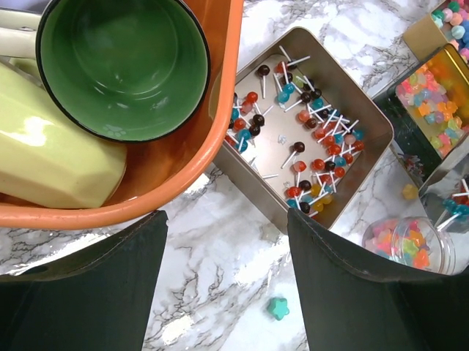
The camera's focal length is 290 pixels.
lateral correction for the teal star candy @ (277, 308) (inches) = 2.0 to the right
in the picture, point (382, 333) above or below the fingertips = below
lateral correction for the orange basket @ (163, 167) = left
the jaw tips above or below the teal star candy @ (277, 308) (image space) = above
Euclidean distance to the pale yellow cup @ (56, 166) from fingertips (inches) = 4.7
